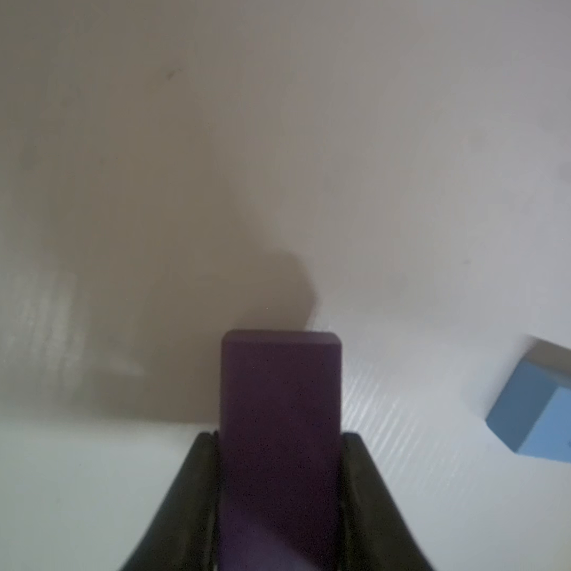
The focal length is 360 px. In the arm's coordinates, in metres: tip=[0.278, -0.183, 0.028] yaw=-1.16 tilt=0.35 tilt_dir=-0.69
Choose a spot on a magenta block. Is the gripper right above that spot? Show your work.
Magenta block: at (282, 367)
Where the gripper would land: (280, 451)
Error right in the image ≈ -0.001 m
Error up in the image ≈ 0.028 m
Image right, in the arm's axes = (cos(yaw), sin(yaw)) = (cos(-1.16), sin(-1.16)) = (0.399, -0.917)
Image up, in the arm's axes = (-sin(yaw), cos(yaw)) = (0.917, 0.399)
Move = error right × image right + error up × image up = -0.001 × (0.399, -0.917) + 0.028 × (0.917, 0.399) = (0.025, 0.012) m
New position = tip + move = (0.278, -0.183) + (0.025, 0.012) = (0.303, -0.171) m
Distance to move = √(0.025² + 0.012²) = 0.028 m
Lined up (within 0.02 m)? 0.028 ≥ 0.02, so no
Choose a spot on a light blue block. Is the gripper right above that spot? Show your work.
Light blue block: at (559, 416)
Where the gripper would land: (280, 451)
Error right in the image ≈ 0.100 m
Error up in the image ≈ -0.013 m (measured in the arm's xy plane; from this camera angle, the point appears above the landing spot)
Image right, in the arm's axes = (cos(yaw), sin(yaw)) = (cos(-1.16), sin(-1.16)) = (0.399, -0.917)
Image up, in the arm's axes = (-sin(yaw), cos(yaw)) = (0.917, 0.399)
Move = error right × image right + error up × image up = 0.100 × (0.399, -0.917) + (-0.013) × (0.917, 0.399) = (0.028, -0.097) m
New position = tip + move = (0.278, -0.183) + (0.028, -0.097) = (0.306, -0.280) m
Distance to move = √(0.028² + (-0.097)²) = 0.101 m
Lined up (within 0.02 m)? 0.101 ≥ 0.02, so no
